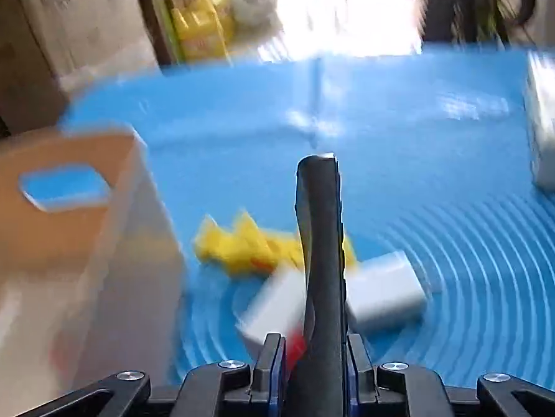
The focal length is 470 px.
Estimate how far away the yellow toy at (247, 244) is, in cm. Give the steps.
Actual size ≈ 4.5 cm
Endpoints: (245, 211), (249, 274)
Size in the image = √((249 − 245)² + (274 − 211)²) = 63 px
Distance from the camera = focal length × actual size / size in the image = 470 × 4.5 / 63 = 33.6 cm
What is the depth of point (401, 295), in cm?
26.9
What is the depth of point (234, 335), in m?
0.292
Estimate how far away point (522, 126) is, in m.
0.383
